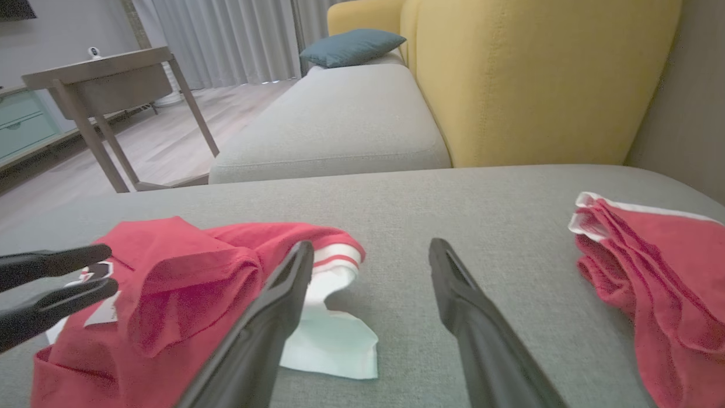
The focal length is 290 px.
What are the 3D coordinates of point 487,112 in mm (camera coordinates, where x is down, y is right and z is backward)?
(-162, 221, -515)

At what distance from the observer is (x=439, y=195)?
1.197ft

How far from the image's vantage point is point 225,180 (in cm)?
65.7

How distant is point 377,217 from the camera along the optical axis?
33.1cm

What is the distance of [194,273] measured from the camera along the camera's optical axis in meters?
0.193

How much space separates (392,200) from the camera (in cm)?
36.3

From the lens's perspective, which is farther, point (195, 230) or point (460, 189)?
point (460, 189)

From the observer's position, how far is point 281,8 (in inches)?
130.40

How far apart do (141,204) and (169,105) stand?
3.367m

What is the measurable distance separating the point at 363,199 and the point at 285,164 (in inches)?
12.80

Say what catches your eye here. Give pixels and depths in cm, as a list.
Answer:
- yellow backrest (547, 80): 45.9 cm

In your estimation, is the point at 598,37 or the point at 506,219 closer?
the point at 506,219

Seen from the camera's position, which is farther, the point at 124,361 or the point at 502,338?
the point at 124,361

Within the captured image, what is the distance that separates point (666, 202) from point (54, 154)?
3.263 meters

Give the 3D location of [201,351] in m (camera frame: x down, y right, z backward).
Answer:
(0.099, -0.109, -0.186)

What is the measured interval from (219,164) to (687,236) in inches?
29.55

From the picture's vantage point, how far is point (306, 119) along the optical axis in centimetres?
75.2

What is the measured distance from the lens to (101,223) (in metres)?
0.409
